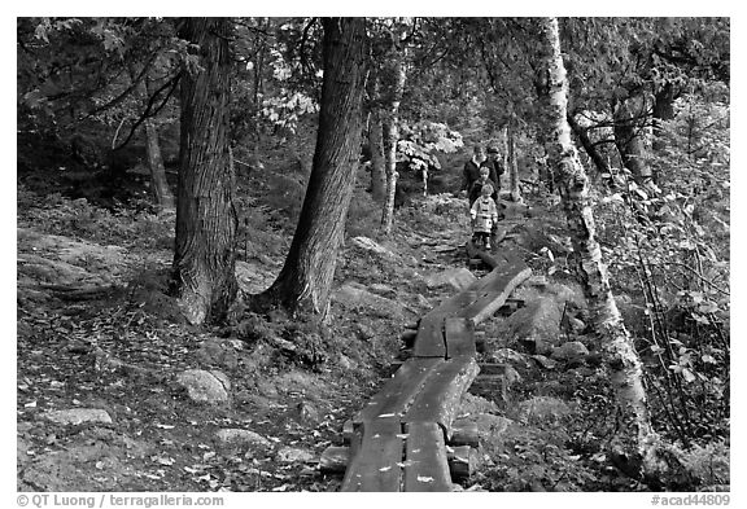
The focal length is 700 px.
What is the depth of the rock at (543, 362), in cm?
964.1
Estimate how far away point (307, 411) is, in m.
7.422
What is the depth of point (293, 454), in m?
6.445
